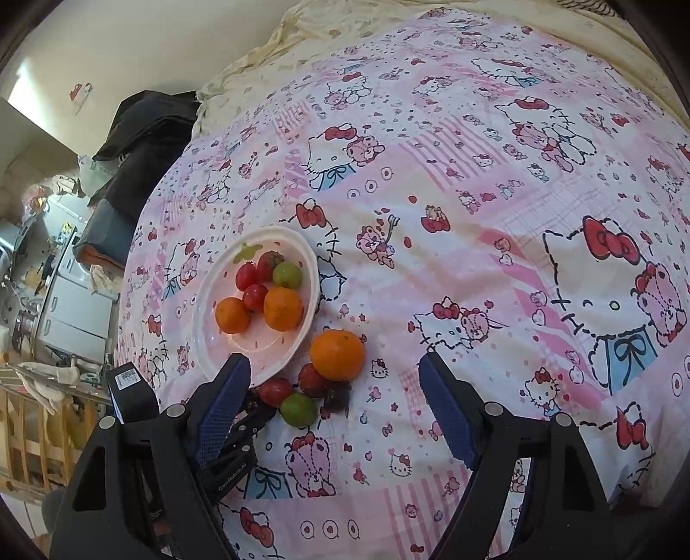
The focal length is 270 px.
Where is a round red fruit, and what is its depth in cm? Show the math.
Pixel: (255, 294)
Endpoints: (251, 310), (257, 283)
Span in the image = √((257 − 251)² + (310 − 283)²) = 28 px
Actual span ≈ 3.1 cm
Depth = focal length × actual span / span in the image = 270 × 3.1 / 28 = 29.9 cm
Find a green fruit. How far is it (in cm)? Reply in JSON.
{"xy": [298, 409], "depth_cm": 20.5}
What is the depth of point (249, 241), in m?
0.34
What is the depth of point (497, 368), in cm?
14.9
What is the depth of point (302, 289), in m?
0.28
